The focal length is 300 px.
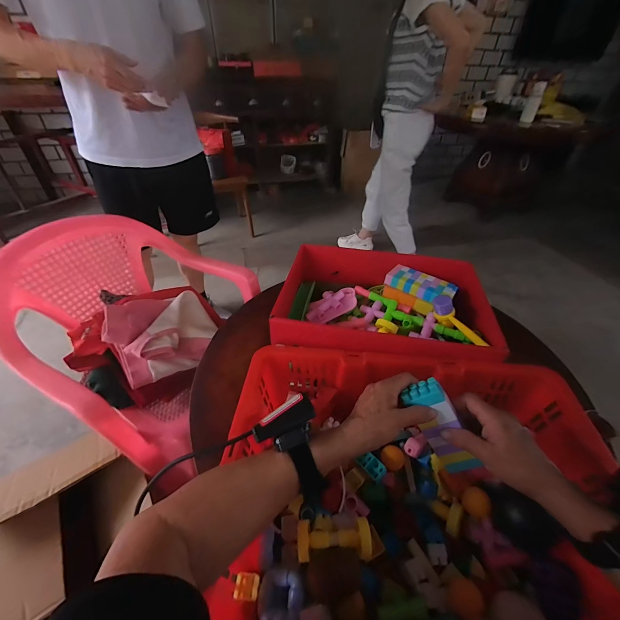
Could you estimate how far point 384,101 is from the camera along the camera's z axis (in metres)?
1.23

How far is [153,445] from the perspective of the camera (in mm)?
655

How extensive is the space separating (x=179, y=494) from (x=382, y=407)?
0.22 m

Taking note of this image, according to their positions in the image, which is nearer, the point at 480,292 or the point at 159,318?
the point at 480,292

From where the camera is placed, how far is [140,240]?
33.71 inches

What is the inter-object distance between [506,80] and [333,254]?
6.395 ft

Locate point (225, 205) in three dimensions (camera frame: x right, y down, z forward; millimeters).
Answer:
(-597, -737, 2105)

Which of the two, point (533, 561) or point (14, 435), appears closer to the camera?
point (533, 561)

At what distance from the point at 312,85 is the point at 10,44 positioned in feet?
6.34

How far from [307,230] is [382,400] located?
1.94 m

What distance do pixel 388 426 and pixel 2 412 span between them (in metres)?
1.45

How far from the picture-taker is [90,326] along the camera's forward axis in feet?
2.30

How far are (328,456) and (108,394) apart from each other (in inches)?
25.74

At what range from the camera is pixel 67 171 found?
2149mm

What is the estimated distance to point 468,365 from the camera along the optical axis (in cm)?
46.4

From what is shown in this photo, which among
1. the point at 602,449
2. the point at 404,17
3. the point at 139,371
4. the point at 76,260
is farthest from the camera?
the point at 404,17

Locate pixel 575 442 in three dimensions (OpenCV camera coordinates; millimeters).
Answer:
(336, 168, 377)

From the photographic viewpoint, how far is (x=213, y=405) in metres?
0.59

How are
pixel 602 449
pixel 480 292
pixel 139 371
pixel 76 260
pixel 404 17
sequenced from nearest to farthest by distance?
pixel 602 449 → pixel 480 292 → pixel 139 371 → pixel 76 260 → pixel 404 17

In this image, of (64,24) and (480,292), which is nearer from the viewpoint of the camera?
(480,292)

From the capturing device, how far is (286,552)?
0.38m

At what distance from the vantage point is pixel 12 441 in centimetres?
102.1

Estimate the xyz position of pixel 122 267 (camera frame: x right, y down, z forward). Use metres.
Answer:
(-0.535, -0.120, 0.851)
